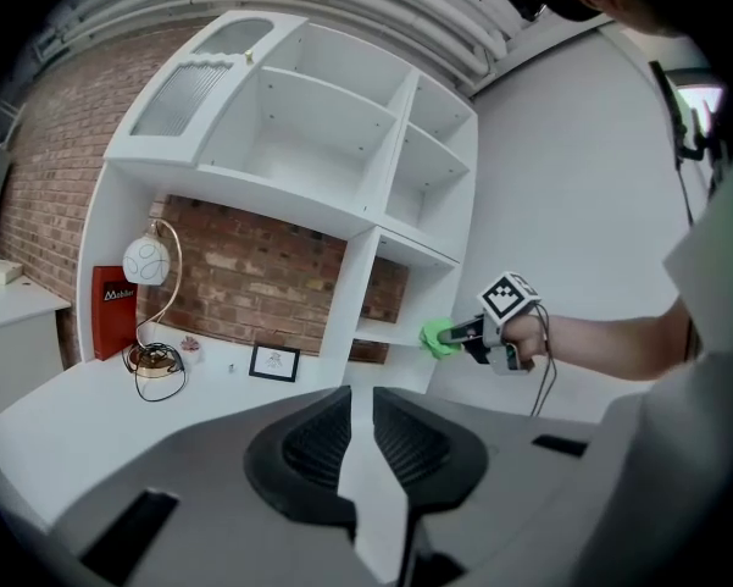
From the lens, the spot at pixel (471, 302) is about 31.5 inches away.
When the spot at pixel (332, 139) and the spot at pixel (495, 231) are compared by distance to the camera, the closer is the spot at pixel (332, 139).
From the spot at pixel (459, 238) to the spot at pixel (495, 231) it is 16.2 inches.
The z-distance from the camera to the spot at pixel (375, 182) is 17.2 inches.
